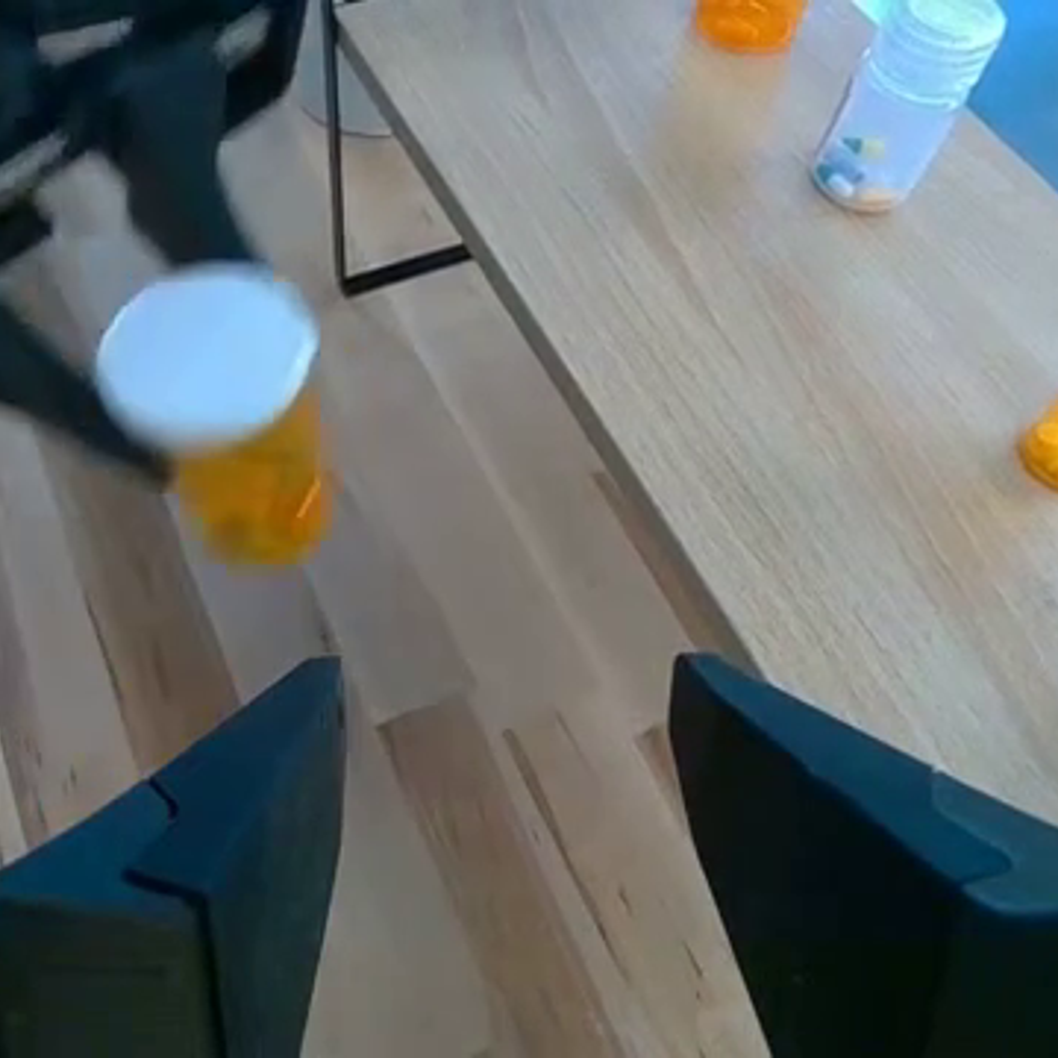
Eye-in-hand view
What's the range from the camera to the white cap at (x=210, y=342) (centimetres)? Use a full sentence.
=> The white cap at (x=210, y=342) sits 21.1 cm from the camera.
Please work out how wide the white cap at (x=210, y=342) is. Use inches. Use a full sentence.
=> For the white cap at (x=210, y=342), the width is 1.9 in.
